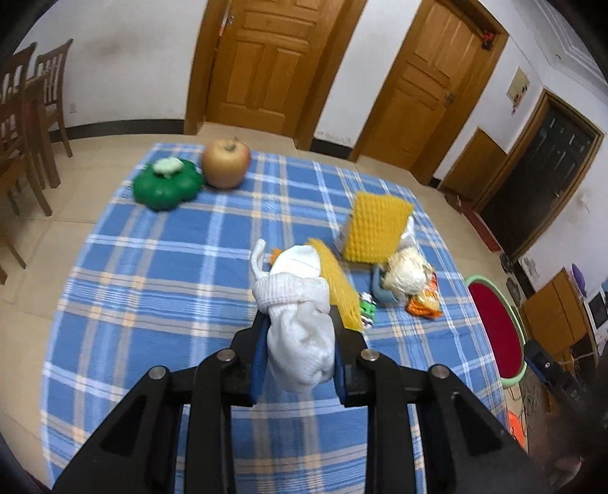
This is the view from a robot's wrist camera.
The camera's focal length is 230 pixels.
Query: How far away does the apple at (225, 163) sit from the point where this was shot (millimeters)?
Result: 264
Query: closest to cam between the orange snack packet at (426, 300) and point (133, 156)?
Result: orange snack packet at (426, 300)
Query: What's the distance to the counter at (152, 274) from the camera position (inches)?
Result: 7.4
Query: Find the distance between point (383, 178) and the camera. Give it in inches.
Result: 73.7
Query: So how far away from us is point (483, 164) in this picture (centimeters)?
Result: 189.1
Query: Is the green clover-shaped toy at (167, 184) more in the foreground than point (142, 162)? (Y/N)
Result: Y.
